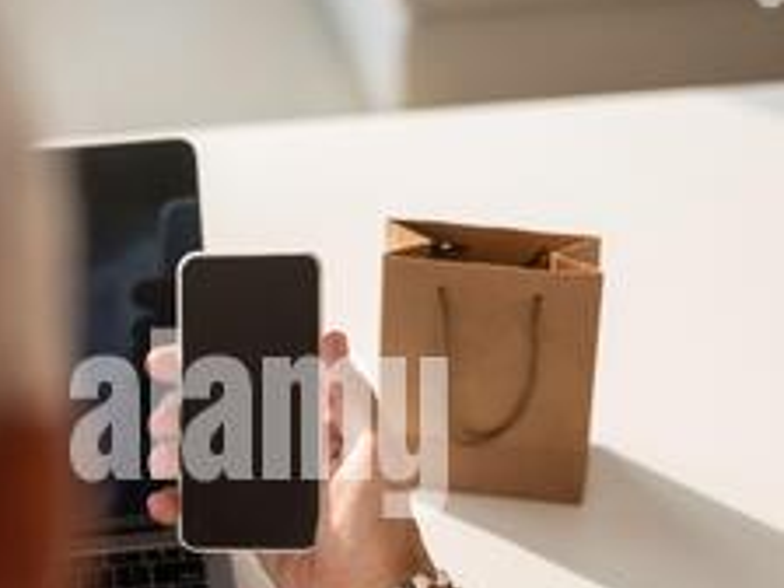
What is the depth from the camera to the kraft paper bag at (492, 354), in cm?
121.0
